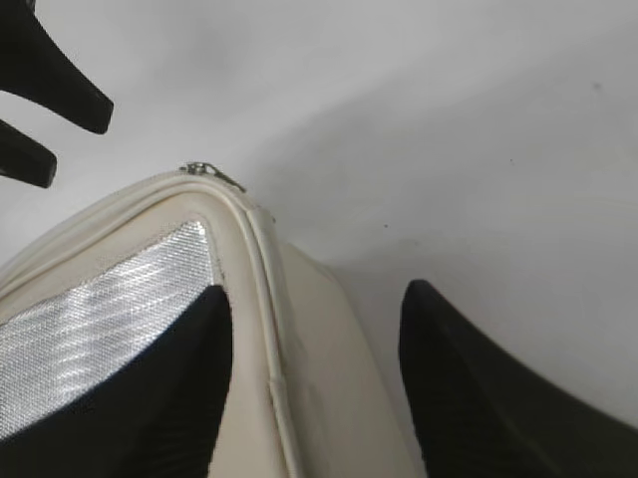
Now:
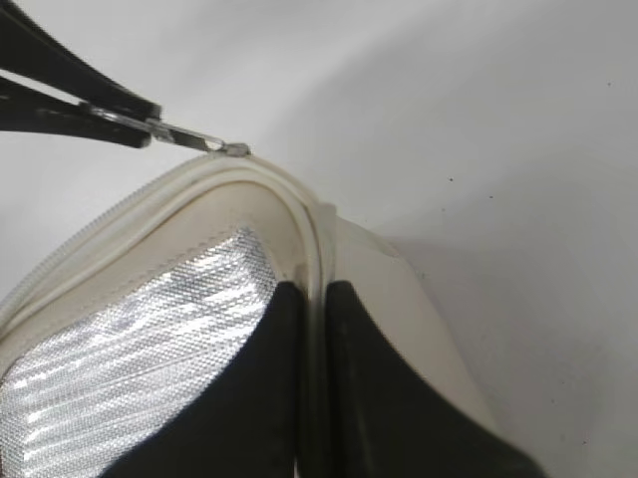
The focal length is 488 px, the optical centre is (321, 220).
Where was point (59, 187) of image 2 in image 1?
[54, 206]
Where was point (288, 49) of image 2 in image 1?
[274, 114]
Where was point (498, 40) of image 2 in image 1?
[440, 131]
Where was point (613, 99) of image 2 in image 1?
[520, 187]
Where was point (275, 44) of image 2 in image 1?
[264, 109]
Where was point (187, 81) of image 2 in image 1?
[185, 129]
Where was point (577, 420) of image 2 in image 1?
hidden
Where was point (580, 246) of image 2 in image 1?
[485, 298]
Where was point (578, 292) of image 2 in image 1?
hidden
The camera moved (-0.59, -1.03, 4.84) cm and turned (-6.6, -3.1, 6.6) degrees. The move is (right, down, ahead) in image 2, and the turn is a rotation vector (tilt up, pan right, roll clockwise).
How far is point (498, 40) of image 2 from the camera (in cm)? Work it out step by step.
Match in image 1: (440, 131)
Lens distortion: small
Corrected for the turn = (440, 131) rotated by (6.6, 3.1, -6.6) degrees = (457, 54)
Parallax in x = 457 - 498 = -41 px
Pixels from centre = 457 - 321 = 136 px
Depth = (focal length * move right - pixels from centre * move ahead) / parallax = (488 * (-0.59) - 136 * 4.84) / (-41) = (-287.92 - 658.24) / (-41) = -946.16 / (-41) = 23.1 cm
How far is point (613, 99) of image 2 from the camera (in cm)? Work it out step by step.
Match in image 1: (520, 187)
Lens distortion: small
Corrected for the turn = (520, 187) rotated by (6.6, 3.1, -6.6) degrees = (547, 103)
Parallax in x = 547 - 613 = -66 px
Pixels from centre = 547 - 321 = 226 px
Depth = (focal length * move right - pixels from centre * move ahead) / parallax = (488 * (-0.59) - 226 * 4.84) / (-66) = (-287.92 - 1093.84) / (-66) = -1381.76 / (-66) = 20.9 cm
